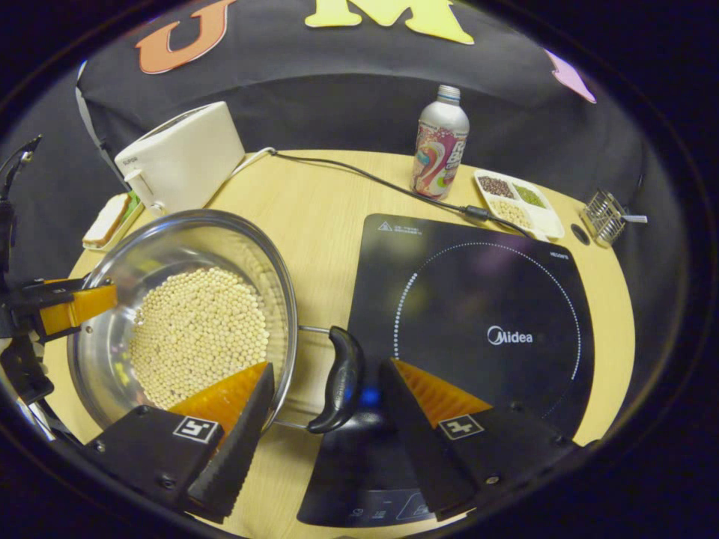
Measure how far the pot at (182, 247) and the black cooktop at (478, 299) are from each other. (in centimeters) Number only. 28.9
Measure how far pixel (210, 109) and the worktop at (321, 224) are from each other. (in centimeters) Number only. 30.5
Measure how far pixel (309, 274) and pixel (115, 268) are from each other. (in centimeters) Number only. 22.6
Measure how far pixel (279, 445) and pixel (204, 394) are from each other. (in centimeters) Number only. 13.3
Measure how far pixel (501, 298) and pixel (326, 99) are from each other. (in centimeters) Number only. 50.0
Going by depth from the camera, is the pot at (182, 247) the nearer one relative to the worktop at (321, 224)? yes
